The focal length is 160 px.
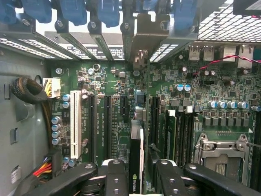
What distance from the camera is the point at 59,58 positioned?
7.60 inches

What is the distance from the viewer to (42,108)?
0.20 m

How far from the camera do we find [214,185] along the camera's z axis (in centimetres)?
8.3

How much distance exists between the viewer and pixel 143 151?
0.14 m

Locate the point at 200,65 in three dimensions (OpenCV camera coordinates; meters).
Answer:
(0.091, -0.044, 0.207)

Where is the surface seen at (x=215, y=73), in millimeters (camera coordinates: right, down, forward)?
(111, -35, 209)

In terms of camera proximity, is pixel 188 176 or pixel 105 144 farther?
pixel 105 144

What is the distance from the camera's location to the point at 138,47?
0.12 meters

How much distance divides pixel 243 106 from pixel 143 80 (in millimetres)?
134

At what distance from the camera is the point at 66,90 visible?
208mm

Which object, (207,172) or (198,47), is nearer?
(207,172)

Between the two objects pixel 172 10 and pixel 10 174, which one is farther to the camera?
pixel 10 174

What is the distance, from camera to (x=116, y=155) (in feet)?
0.71

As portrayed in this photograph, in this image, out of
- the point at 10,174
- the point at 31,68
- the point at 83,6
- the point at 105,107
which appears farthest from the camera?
the point at 105,107

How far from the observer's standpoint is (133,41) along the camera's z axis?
0.11 meters

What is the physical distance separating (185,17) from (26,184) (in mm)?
198

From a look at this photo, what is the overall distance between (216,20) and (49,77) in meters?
0.19

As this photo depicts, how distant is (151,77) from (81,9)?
0.447ft

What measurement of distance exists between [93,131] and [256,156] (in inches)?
8.90

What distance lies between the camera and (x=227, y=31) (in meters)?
0.14

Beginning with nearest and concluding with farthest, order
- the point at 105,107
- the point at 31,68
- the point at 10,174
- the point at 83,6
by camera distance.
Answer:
1. the point at 83,6
2. the point at 10,174
3. the point at 31,68
4. the point at 105,107

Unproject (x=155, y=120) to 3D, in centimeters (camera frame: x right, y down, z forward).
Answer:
(3.3, 2.7, 20.9)

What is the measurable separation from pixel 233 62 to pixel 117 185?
18.5 centimetres
